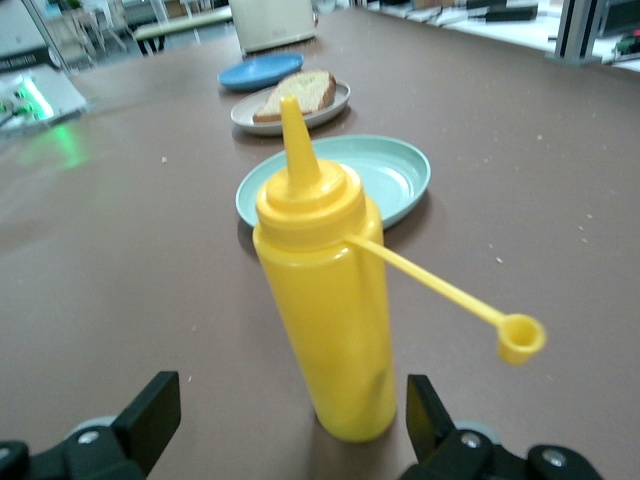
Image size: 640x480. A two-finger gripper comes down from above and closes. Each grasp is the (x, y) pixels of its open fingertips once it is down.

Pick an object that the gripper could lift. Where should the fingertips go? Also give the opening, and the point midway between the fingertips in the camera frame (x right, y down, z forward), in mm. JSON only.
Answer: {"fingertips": [[265, 159], [399, 204]], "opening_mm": 66, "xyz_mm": [0, -22, 135]}

